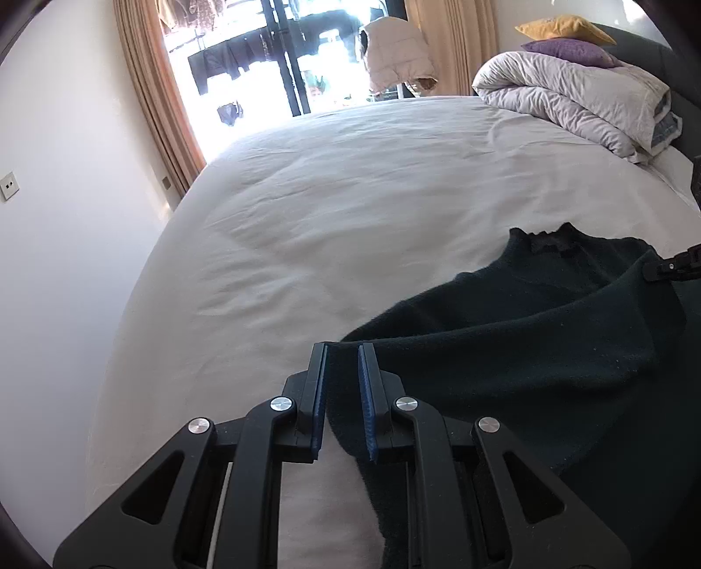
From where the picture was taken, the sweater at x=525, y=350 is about 14.6 centimetres away.
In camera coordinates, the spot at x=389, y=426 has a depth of 7.1 centimetres.
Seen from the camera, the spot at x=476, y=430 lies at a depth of 6.3 centimetres.
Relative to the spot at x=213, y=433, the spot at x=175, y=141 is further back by 119.1 centimetres.
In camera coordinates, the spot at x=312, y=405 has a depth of 7.8 centimetres.
